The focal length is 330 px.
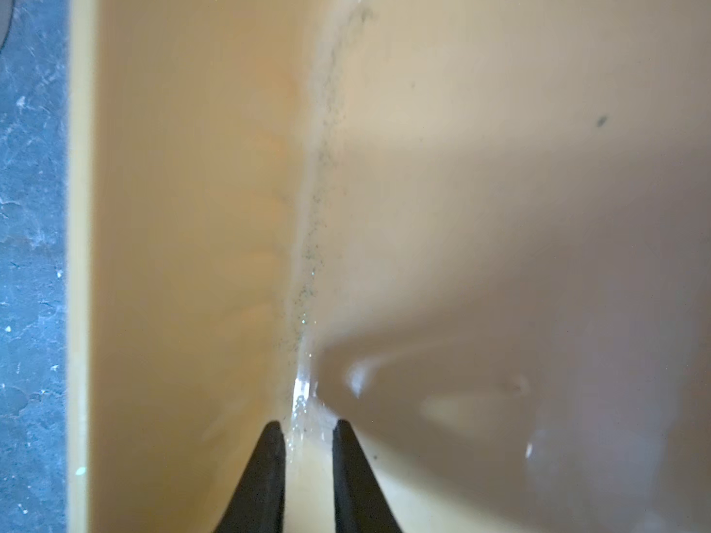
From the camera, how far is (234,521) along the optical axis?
6.0 cm

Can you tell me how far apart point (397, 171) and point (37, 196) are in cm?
17.4

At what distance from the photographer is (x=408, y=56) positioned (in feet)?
0.31

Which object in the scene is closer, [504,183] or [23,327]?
[504,183]

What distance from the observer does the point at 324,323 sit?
110mm

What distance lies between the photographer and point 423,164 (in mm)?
97

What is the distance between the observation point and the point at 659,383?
0.09 m

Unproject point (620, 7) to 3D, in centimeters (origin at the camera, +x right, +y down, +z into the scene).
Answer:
(6.0, -5.5, 8.3)

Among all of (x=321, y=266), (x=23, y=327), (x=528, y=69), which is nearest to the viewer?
(x=528, y=69)

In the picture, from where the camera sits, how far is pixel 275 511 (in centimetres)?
7.2

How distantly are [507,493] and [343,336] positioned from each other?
63 millimetres

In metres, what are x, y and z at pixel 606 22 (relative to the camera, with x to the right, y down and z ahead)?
(0.057, -0.053, 0.084)

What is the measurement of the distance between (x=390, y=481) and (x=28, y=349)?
197 mm

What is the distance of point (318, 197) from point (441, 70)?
1.87 inches

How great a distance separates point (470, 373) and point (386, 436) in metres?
0.03

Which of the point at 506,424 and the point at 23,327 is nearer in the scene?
the point at 506,424

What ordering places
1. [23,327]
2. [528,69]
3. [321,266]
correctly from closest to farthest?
[528,69], [321,266], [23,327]

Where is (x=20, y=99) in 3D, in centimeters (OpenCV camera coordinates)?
(-16.3, -7.6, 13.6)

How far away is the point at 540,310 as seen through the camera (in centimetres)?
9.5

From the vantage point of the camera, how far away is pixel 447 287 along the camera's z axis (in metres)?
0.10

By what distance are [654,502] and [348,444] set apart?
79mm

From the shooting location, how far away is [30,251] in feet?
0.48
